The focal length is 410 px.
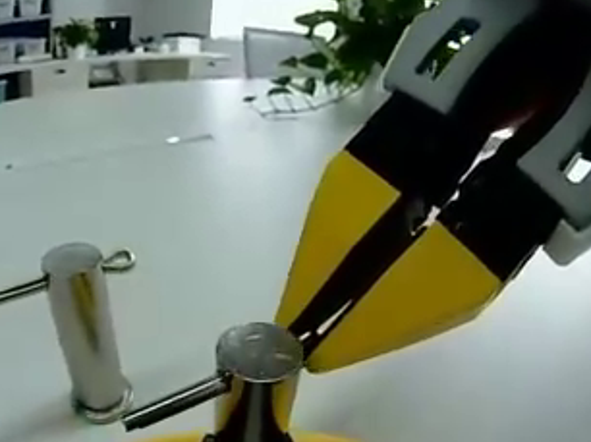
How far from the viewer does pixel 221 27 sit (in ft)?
13.599

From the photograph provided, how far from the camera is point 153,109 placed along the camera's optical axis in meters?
0.684

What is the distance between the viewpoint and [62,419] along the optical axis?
11.9cm

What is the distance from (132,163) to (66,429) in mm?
318

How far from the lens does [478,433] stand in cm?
14.3

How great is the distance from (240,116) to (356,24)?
0.288 meters

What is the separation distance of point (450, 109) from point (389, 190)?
0.028 metres

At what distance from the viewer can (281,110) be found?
729 mm

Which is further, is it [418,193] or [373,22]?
[373,22]

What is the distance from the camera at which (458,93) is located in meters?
0.098

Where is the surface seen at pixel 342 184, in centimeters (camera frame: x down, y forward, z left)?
(-0.9, 10.3, -1.2)

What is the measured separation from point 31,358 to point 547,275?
0.352 metres

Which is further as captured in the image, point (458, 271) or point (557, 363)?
point (557, 363)

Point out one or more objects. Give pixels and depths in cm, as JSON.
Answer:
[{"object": "short upright steel pins", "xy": [85, 331], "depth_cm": 10.9}, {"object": "upright pin", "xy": [253, 386], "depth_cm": 8.0}, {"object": "cotter pin", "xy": [174, 402], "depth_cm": 7.8}]

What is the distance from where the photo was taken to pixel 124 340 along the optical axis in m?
0.165

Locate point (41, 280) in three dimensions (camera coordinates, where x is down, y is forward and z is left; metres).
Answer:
(0.016, 0.101, 0.073)

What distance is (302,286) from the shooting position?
0.329 feet

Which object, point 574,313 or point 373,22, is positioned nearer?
point 574,313
